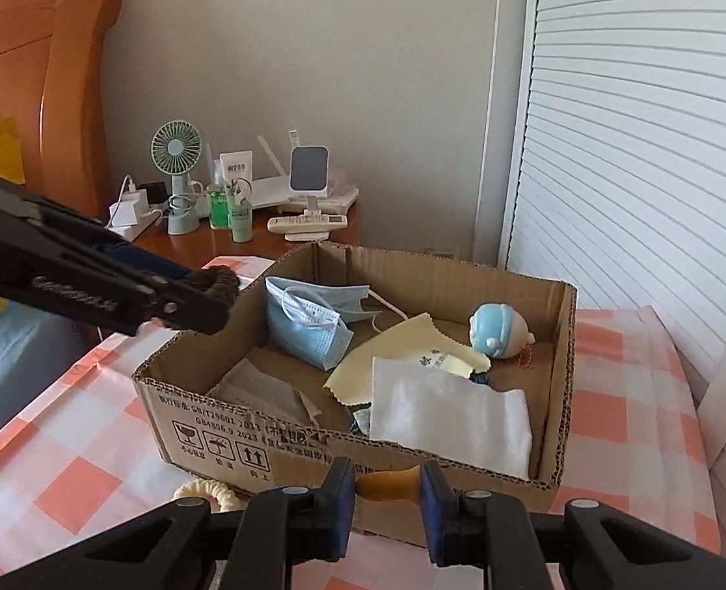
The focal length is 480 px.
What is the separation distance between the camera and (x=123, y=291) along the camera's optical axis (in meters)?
0.163

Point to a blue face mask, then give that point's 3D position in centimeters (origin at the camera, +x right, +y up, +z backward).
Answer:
[307,323], at (-4.2, -2.1, -36.6)

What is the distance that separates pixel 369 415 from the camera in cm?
30.1

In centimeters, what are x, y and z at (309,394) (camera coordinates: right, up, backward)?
(-3.9, -7.2, -34.7)

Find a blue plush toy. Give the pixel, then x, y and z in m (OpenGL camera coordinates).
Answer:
[499, 333], at (0.109, -0.029, -0.377)

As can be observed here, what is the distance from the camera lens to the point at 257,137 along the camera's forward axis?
1004 mm

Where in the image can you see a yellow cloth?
(404, 356)

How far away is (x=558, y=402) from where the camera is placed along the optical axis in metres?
0.281

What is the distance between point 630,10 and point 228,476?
701 mm

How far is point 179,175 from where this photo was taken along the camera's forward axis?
843 mm

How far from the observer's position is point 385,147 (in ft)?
3.379

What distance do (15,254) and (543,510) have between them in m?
0.244

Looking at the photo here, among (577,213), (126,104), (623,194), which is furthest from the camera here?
(126,104)

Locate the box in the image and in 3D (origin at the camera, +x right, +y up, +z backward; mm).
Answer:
(209,421), at (-88, -70, -262)

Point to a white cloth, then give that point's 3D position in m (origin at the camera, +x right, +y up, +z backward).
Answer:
(450, 421), at (0.056, -0.080, -0.300)

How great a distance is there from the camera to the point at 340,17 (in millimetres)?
891

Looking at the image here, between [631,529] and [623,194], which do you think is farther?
[623,194]

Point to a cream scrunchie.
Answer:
(206, 492)

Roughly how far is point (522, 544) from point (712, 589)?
3.3 centimetres

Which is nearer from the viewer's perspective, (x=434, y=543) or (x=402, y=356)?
(x=434, y=543)

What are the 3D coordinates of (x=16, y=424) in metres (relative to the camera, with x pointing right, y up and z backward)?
(-0.311, -0.102, -0.340)

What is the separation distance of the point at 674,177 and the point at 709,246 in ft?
0.329

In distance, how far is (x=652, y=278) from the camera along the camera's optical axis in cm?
51.3
